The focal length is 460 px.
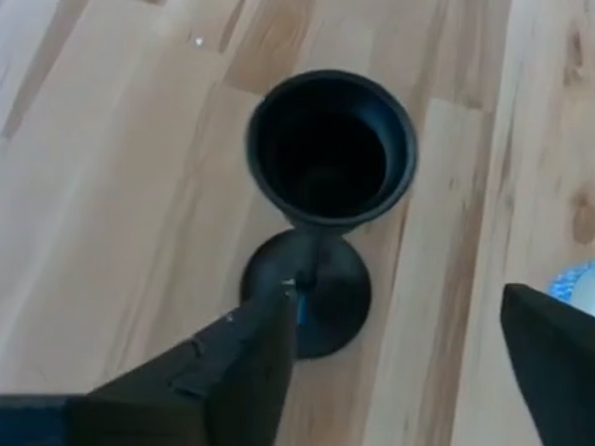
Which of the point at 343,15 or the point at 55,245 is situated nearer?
the point at 55,245

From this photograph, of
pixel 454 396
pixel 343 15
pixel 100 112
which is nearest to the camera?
pixel 454 396

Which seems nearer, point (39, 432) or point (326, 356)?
point (39, 432)

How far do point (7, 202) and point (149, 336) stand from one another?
105 millimetres

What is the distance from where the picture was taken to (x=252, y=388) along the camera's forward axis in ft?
0.251

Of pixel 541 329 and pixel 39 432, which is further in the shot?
pixel 541 329

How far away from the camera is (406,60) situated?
299mm

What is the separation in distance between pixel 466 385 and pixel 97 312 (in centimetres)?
19.3

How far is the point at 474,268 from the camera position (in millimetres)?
254

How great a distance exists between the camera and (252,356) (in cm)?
7.6

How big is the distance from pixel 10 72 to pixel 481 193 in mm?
284

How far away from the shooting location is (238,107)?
0.936ft

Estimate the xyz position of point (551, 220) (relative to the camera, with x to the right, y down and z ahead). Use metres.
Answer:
(0.154, -0.001, 0.264)

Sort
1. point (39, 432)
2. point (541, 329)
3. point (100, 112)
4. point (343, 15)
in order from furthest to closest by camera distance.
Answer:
point (343, 15) → point (100, 112) → point (541, 329) → point (39, 432)

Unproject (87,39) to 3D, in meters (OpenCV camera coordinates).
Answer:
(-0.125, -0.111, 0.299)

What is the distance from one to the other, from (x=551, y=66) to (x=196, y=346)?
32.2 cm

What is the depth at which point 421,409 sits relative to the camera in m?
0.230

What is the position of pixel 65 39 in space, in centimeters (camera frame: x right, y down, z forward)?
(-13.7, -11.0, 29.8)

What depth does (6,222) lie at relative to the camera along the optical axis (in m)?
0.261

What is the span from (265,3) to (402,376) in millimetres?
249

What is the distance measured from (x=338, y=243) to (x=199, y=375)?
7.57 inches

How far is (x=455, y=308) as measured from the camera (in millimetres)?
247

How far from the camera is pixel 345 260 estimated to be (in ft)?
0.823
